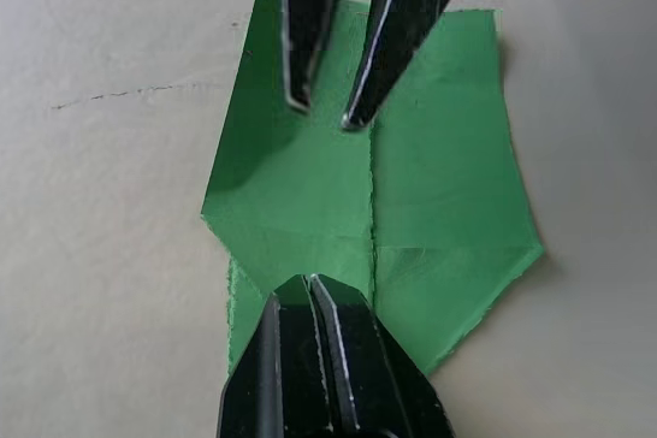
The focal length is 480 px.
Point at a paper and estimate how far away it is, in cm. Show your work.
Position in the image: (407, 208)
Edges: (214, 167), (521, 183)
Apparent span = sqrt((521 - 214)^2 + (183 - 167)^2) = 307 px
True span: about 7.8 cm
Depth = focal length * true span / apparent span = 480 * 7.8 / 307 = 12.2 cm
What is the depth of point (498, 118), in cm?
12.7
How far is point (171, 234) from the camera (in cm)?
11.6
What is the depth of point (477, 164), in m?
0.121
